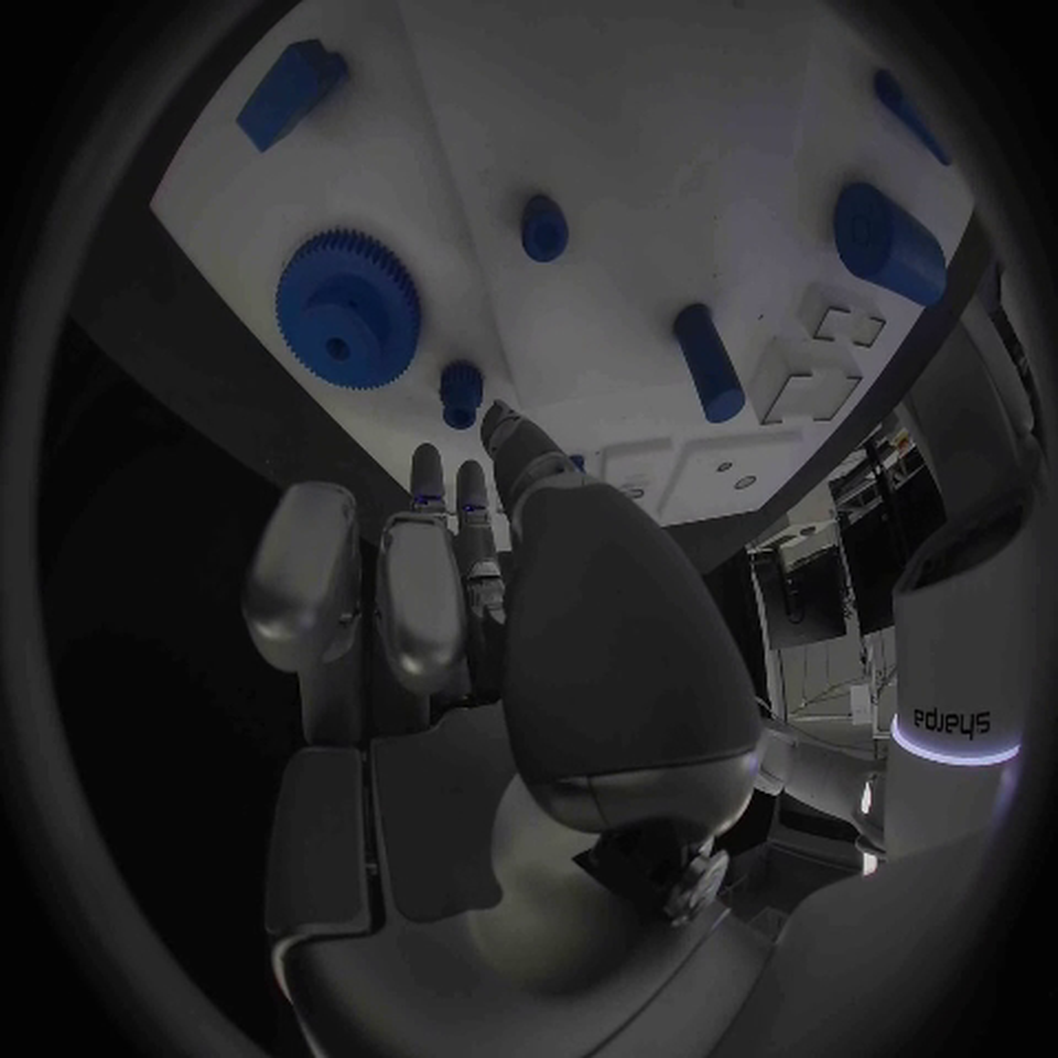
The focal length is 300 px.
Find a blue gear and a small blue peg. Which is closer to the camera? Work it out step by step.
Blue gear: pixel (351, 300), depth ≈ 8.4 cm
Small blue peg: pixel (459, 395), depth ≈ 12.8 cm
Comparison: 8.4 < 12.8
Closer to the camera: blue gear
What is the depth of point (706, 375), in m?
0.09
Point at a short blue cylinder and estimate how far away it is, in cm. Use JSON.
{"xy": [706, 360], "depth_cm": 9.0}
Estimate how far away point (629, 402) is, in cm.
16.4
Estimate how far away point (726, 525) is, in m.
0.36
